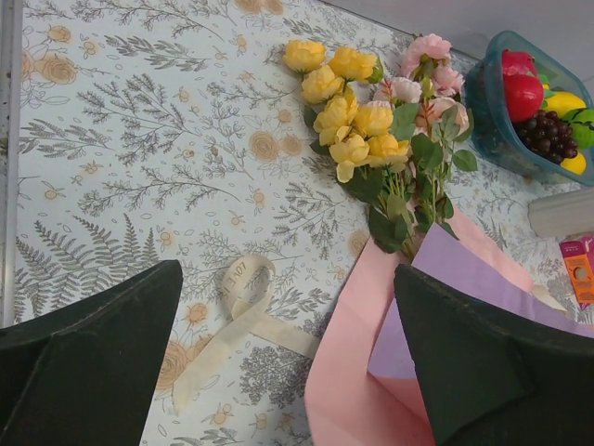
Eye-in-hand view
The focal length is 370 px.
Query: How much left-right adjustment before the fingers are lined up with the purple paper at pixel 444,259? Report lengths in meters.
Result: right 0.226 meters
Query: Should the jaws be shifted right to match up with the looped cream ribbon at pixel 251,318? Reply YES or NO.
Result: NO
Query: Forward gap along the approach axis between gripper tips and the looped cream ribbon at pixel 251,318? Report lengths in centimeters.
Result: around 8.8 centimeters
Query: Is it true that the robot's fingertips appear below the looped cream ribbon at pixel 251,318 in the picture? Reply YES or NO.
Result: NO
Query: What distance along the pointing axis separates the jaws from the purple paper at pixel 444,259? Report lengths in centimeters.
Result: around 22.2 centimeters
